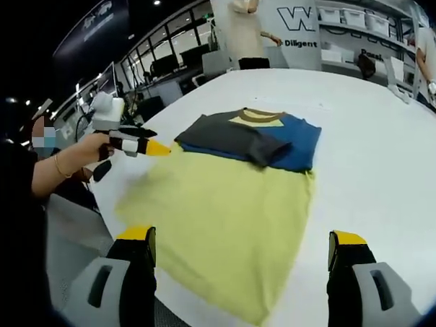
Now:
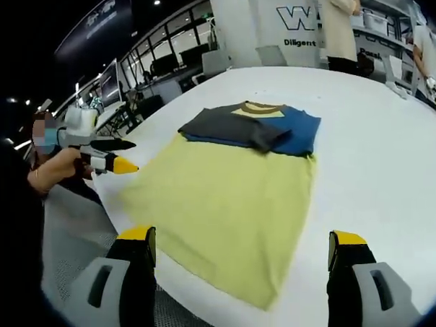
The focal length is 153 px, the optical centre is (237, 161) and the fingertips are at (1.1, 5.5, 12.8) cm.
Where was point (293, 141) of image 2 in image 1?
[292, 154]
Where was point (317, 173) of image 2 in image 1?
[315, 190]
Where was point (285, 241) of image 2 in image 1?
[280, 260]
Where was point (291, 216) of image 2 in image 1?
[287, 236]
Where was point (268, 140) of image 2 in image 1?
[267, 153]
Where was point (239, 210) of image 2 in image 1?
[234, 228]
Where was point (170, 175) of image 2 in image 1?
[166, 189]
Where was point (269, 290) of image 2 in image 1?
[261, 309]
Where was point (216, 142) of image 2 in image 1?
[213, 154]
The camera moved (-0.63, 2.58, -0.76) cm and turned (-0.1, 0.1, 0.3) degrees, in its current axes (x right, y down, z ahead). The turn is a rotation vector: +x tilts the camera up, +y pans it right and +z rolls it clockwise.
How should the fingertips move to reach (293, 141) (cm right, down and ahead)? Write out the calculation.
Same point in image 1: (292, 154)
Lens distortion: too large to triangulate
Depth by eye ~ 27.6 cm
Right of the camera ~ 10.7 cm
Down from the camera ~ -4.0 cm
Offset = (right, down, depth) - fingertips = (10.7, -4.0, 27.6) - (1.1, 5.5, 12.8) = (9.6, -9.5, 14.8) cm
Between the fingers? no
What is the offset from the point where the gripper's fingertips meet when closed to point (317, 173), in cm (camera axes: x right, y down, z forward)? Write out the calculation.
Same point in image 1: (315, 190)
Lens distortion: too large to triangulate
Depth by eye ~ 22.1 cm
Right of the camera ~ 12.8 cm
Down from the camera ~ 1.9 cm
Offset = (right, down, depth) - fingertips = (12.8, 1.9, 22.1) - (1.1, 5.5, 12.8) = (11.7, -3.6, 9.3) cm
Between the fingers? no
